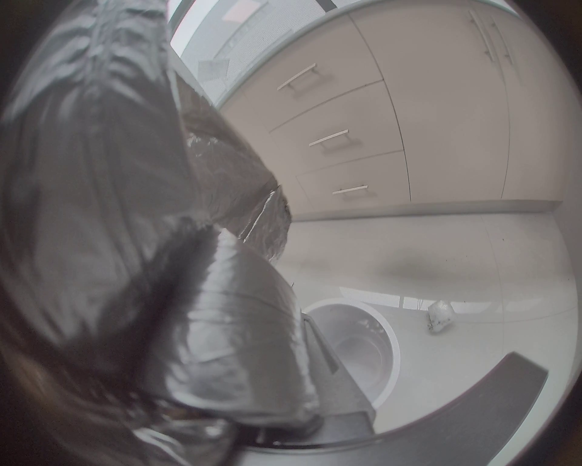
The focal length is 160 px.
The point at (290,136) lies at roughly 54.3 centimeters from the camera.
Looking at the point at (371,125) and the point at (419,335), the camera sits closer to the point at (419,335).
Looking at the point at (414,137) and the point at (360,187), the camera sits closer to the point at (414,137).
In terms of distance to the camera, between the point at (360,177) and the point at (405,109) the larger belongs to the point at (360,177).
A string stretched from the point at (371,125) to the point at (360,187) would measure 23.2 centimeters.
